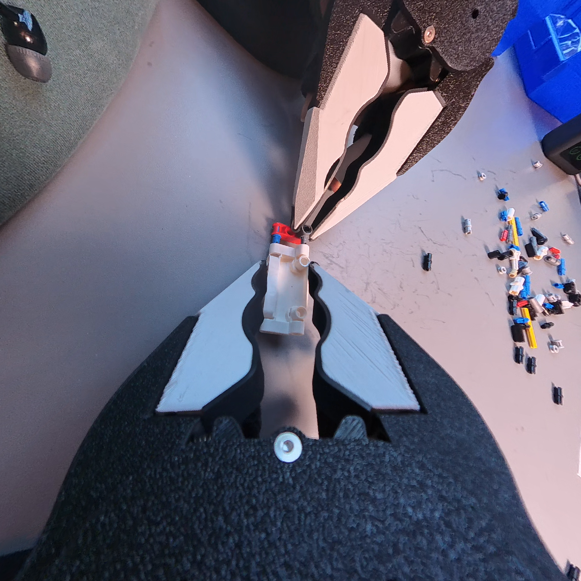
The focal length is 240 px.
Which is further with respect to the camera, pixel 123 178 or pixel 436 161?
pixel 436 161

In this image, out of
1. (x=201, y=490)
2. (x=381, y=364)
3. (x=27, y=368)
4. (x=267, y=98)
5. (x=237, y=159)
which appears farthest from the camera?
(x=267, y=98)

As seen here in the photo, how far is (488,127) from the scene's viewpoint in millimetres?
330

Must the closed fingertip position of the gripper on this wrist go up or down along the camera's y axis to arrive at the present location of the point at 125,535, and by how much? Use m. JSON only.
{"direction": "down", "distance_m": 0.055}

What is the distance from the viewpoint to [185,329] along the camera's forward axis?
8.7 cm

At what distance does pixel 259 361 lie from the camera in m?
0.078

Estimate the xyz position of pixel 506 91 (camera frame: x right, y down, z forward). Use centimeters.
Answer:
(34.0, -31.3, 38.4)

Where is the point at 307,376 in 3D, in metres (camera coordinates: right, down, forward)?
(0.010, 0.052, 0.148)

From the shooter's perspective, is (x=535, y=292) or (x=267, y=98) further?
(x=535, y=292)

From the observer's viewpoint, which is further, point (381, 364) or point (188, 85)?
point (188, 85)

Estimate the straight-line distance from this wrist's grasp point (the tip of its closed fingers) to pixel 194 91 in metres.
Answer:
0.142

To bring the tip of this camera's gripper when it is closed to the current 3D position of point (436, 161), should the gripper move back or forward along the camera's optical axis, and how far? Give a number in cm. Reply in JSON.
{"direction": "forward", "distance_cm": 10.8}

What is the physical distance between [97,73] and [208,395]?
176 mm

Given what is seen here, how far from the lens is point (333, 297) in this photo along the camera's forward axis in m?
0.105

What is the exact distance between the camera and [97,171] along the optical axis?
13.3cm

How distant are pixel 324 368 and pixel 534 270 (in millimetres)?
340

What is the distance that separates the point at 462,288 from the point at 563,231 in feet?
0.836

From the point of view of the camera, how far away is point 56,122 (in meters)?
0.116

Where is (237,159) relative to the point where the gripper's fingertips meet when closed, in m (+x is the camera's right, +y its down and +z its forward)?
(-0.037, -0.076, 0.016)

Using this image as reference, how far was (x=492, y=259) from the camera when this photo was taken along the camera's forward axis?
0.253 meters

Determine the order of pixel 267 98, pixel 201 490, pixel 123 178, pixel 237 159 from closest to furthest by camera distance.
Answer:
pixel 201 490
pixel 123 178
pixel 237 159
pixel 267 98

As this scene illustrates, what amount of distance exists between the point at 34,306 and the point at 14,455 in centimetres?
5.9

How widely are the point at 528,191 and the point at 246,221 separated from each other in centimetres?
39.3

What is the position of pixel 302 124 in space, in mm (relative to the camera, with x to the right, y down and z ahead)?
(10, -136, 200)

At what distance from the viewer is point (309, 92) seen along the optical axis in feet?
0.469

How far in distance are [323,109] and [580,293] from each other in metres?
0.402

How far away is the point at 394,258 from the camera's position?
0.201 m
